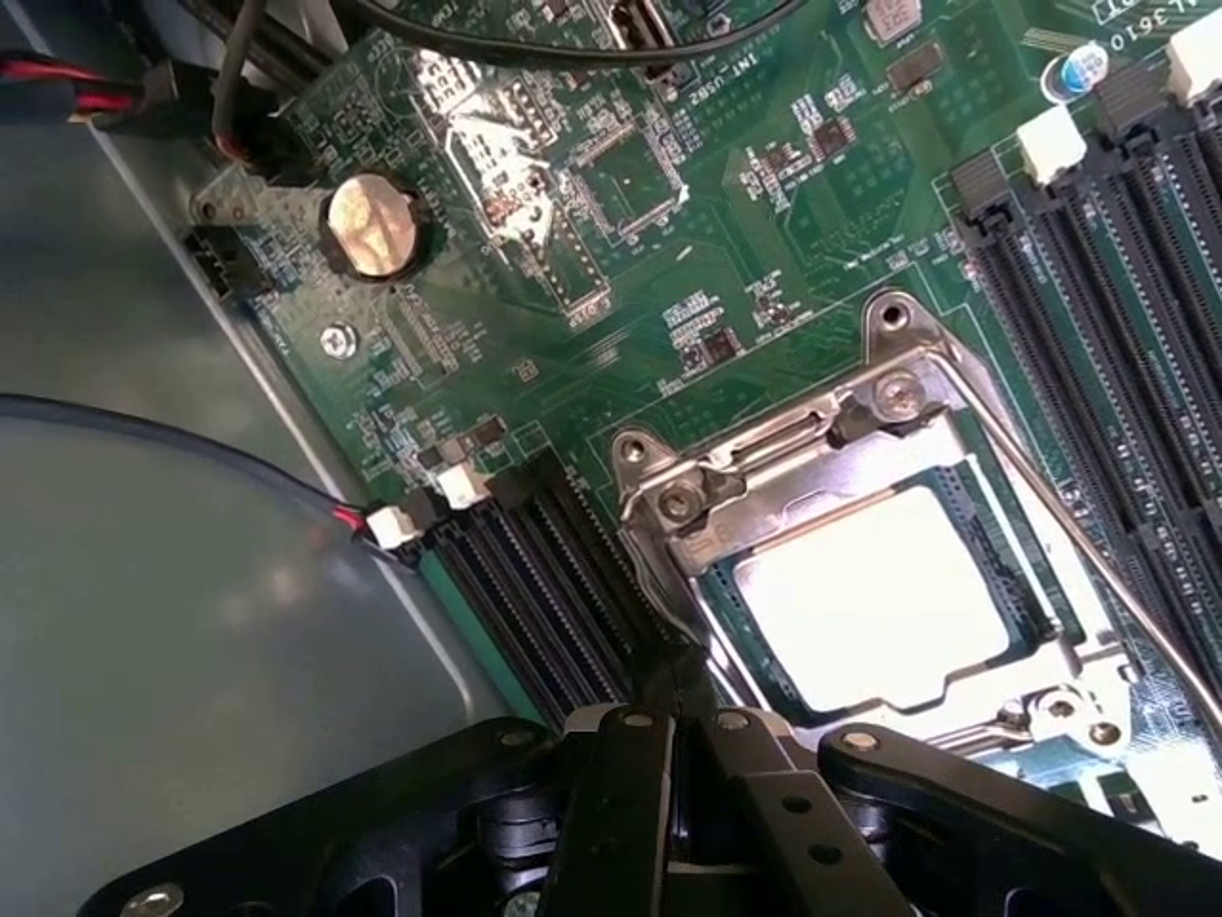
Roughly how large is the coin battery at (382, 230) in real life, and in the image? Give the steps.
True size ≈ 2.1 cm
Opposite edges: (351, 179), (407, 269)
Size in pixels = √((407 − 351)² + (269 − 179)²) = 106 px
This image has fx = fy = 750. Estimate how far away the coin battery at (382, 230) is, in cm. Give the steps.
Depth = focal length × true size / size in pixels = 750 × 2.1 / 106 = 14.9 cm
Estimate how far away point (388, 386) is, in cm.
17.0
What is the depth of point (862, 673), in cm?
15.3
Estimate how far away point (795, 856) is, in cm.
7.6
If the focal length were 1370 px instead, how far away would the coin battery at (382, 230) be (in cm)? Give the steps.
Depth = focal length × true size / size in pixels = 1370 × 2.1 / 106 = 27.1 cm
